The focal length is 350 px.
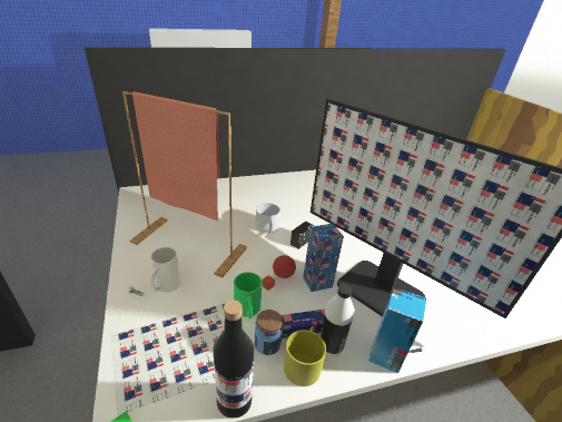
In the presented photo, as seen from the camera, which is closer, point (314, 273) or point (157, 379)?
point (157, 379)

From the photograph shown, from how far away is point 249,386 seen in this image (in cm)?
66.8

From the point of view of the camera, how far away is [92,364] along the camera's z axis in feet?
5.56

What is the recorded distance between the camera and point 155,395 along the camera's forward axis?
28.47 inches

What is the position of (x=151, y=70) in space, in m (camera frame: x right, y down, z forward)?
(-0.462, -0.499, 1.238)

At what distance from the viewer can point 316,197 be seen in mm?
1076

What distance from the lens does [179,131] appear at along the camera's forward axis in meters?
0.92

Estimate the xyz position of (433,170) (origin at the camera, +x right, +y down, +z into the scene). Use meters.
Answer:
(0.342, -0.089, 0.799)

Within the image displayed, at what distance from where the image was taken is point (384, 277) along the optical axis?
1019 mm

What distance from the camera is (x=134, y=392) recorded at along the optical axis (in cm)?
72.5

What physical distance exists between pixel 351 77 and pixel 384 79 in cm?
16.3

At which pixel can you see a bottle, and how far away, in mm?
[337,321], 766 mm

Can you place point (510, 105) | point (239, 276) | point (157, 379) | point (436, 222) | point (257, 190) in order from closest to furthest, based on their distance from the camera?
point (157, 379), point (436, 222), point (239, 276), point (257, 190), point (510, 105)

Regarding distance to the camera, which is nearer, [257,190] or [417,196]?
[417,196]

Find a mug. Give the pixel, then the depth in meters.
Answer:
(304, 352), 0.838 meters

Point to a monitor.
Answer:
(440, 207)

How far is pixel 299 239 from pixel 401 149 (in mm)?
457

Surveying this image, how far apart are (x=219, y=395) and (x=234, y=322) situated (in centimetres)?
21.3

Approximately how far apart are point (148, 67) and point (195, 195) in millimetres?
559

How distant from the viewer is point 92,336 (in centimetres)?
182.8
